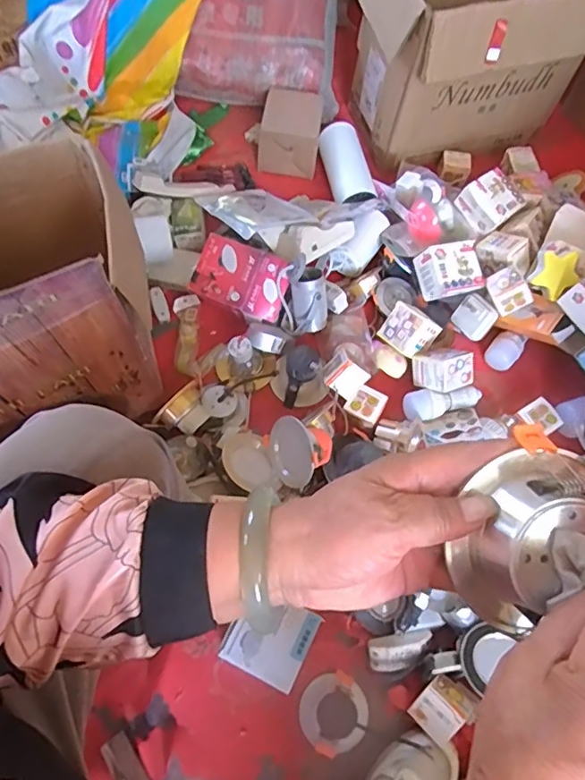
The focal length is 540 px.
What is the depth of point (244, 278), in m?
0.88
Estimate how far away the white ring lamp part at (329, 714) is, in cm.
70.7
